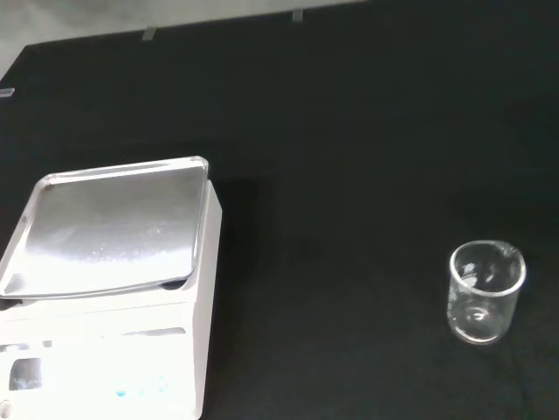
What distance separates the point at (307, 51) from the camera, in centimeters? 80.9
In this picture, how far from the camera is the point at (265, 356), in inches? 18.4
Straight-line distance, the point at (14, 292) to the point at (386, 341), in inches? 12.8
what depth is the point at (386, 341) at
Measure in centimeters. 46.0
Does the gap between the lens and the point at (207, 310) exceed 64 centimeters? no
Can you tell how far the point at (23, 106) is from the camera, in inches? 32.4
